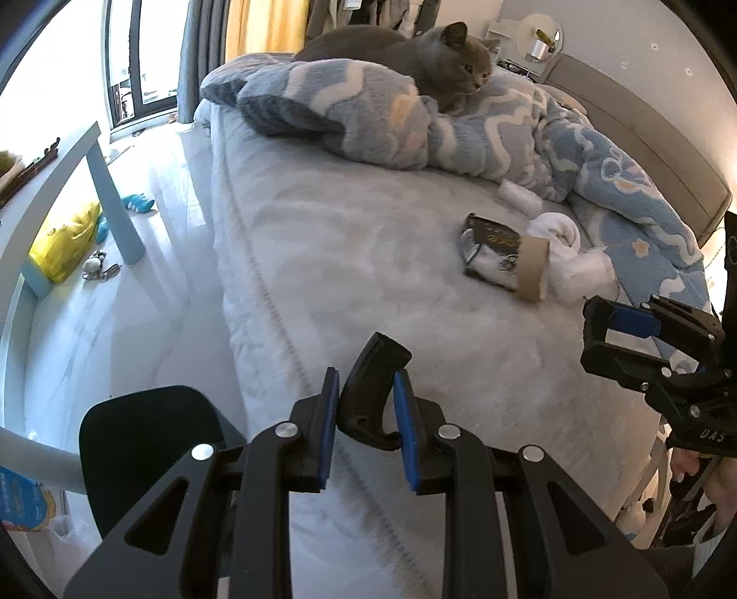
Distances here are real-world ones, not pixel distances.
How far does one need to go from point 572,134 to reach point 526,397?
1.433ft

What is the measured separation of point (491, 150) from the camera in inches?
11.14

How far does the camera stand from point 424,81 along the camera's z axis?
0.891 ft

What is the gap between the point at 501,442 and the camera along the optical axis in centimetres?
12.4

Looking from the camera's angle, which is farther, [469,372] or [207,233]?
[207,233]

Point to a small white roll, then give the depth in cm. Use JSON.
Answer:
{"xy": [521, 198], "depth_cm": 29.8}

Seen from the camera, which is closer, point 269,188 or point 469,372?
point 469,372

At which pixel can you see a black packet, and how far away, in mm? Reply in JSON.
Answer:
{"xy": [491, 242], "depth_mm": 196}

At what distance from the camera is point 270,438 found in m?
0.072

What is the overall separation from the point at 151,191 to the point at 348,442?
1.228 m

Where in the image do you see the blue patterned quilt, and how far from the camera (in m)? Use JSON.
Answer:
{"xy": [461, 134], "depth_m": 0.275}

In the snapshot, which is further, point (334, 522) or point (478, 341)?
point (478, 341)

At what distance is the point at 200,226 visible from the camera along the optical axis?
76.7cm

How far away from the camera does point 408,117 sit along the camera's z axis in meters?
0.228

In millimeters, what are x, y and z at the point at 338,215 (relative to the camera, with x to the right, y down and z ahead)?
(-21, -67, 203)

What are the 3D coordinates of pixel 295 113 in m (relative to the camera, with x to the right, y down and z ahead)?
(-0.065, -0.175, 0.209)

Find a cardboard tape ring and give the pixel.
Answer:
(535,270)

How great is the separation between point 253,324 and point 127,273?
779 millimetres

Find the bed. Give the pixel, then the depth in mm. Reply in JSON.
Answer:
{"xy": [350, 258], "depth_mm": 180}

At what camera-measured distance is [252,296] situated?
178mm

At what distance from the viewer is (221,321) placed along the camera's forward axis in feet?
2.005

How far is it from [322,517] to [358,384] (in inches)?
3.55
